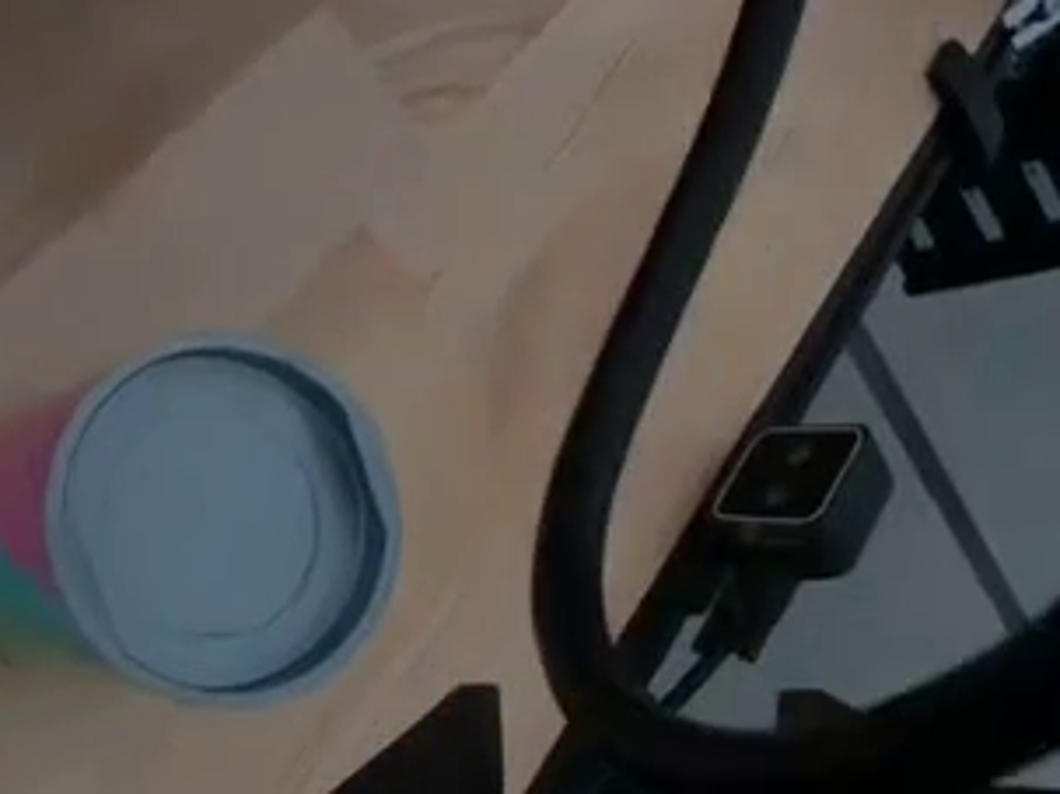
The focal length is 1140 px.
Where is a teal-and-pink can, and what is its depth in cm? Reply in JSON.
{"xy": [159, 526], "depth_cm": 18.7}
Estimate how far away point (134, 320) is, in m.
0.27
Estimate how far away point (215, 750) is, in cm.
27.7
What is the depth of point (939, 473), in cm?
206.6
